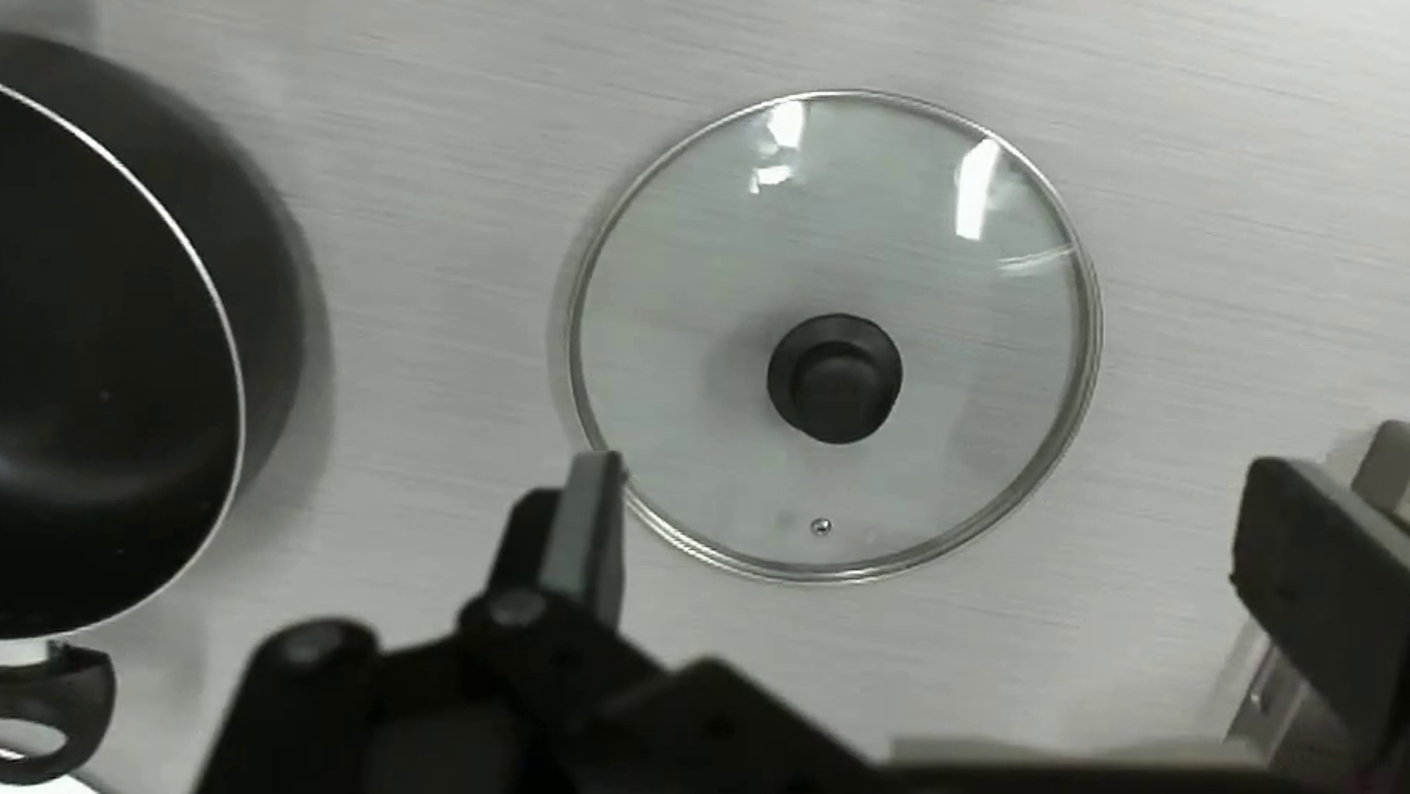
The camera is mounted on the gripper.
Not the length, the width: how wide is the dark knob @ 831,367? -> 2.3 in
